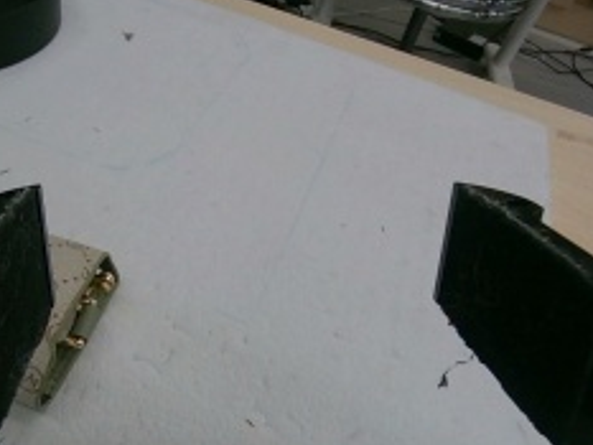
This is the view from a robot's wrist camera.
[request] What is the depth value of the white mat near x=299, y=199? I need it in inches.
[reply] Around 11.0 inches.
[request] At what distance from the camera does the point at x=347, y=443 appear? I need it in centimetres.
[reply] About 19.2 centimetres from the camera.
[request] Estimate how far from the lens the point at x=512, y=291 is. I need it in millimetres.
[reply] Depth: 96 millimetres.
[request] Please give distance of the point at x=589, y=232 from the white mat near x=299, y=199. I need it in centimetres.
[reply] It's about 17.8 centimetres.
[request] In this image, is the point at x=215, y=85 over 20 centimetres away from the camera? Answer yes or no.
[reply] yes
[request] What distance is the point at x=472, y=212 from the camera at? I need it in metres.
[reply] Roughly 0.107 metres from the viewpoint.
